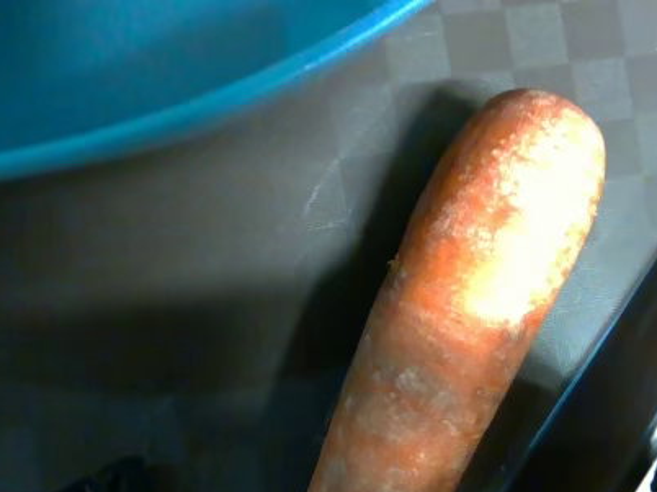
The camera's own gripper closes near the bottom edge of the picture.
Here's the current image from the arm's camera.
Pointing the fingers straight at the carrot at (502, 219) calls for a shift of 0.6 inches to the right and 1.9 inches up.
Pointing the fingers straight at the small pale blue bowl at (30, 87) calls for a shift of 2.5 inches to the left and 2.5 inches up.
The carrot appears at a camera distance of 3.1 inches.
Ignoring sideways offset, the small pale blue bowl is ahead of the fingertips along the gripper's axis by 1.0 inches.
